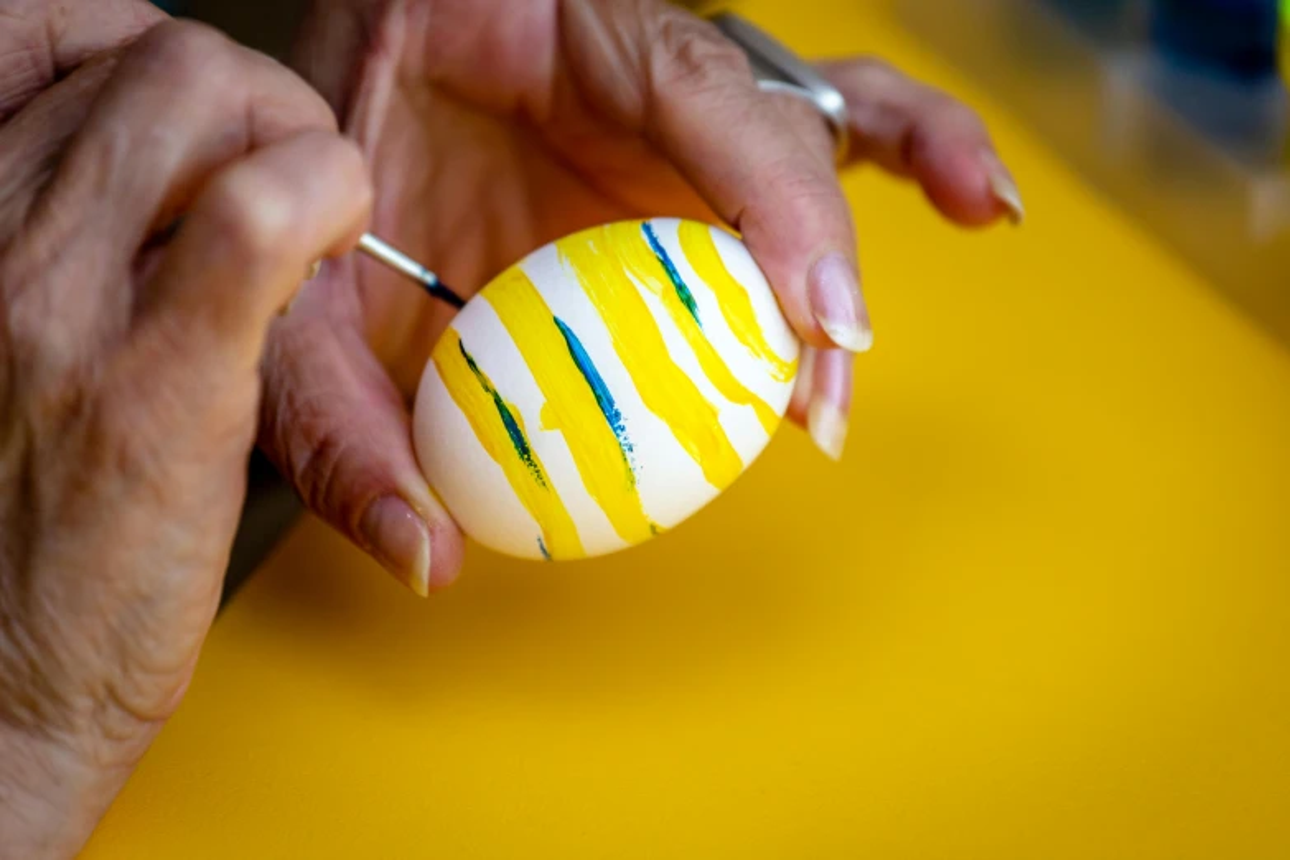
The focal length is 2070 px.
how far apart pixel 20,307 and the egg near 603,389 -> About 7 centimeters.
What's the distance from my viewpoint to pixel 1035,511? -> About 31 centimeters.
Distance of the silver ring near 788,76 from the lens? -> About 32 centimeters.
Say the depth of the egg near 603,389. -> About 26 centimeters.
What distance is pixel 476,582 from the camera at? -> About 30 centimeters.
